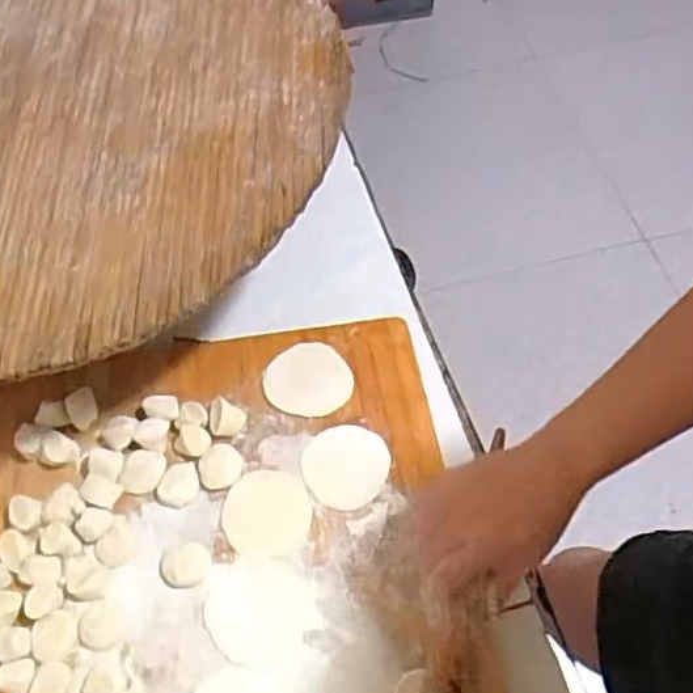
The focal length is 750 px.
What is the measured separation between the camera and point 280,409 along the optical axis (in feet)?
2.011

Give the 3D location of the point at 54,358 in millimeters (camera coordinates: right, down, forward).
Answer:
(-189, 8, 476)

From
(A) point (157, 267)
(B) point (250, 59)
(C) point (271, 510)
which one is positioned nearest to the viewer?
(A) point (157, 267)

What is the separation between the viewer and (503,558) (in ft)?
1.605

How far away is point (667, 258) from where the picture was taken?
5.316 ft

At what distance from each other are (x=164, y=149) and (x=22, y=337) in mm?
181

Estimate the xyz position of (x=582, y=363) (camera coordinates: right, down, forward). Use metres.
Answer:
(0.488, 0.038, 1.569)

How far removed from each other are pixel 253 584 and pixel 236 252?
241mm

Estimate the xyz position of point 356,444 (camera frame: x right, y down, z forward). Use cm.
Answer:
(0.8, 7.9, 59.3)

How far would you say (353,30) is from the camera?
195.8 cm

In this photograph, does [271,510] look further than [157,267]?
Yes

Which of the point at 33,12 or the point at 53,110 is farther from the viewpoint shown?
the point at 33,12

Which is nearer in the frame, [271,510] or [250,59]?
[271,510]

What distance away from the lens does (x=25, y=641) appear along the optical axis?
50.3 cm

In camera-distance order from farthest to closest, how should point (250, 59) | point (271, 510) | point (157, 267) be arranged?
point (250, 59)
point (271, 510)
point (157, 267)

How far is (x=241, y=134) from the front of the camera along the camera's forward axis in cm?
57.6

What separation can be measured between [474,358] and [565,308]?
0.720 ft

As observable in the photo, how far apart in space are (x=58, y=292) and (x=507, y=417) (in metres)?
1.163

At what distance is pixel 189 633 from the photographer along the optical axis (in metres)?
0.519

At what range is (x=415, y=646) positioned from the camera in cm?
52.1

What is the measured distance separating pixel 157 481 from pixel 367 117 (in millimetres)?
1577

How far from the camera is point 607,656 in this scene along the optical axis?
60.2 centimetres

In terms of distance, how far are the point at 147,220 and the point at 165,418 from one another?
0.520 feet
